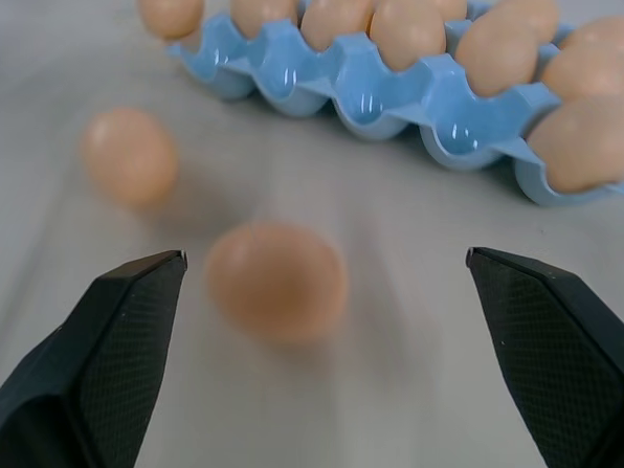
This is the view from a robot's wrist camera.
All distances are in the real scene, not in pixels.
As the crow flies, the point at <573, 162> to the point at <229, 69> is 6.9 inches.
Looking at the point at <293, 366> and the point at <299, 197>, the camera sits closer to the point at <293, 366>.
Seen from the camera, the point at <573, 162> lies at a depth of 7.1 inches.
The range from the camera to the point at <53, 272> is 6.8 inches.
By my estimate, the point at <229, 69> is 8.7 inches from the camera.
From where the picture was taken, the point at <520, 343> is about 3.1 inches away.
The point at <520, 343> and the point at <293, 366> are 3.3 inches apart.
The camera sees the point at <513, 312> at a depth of 3.3 inches.
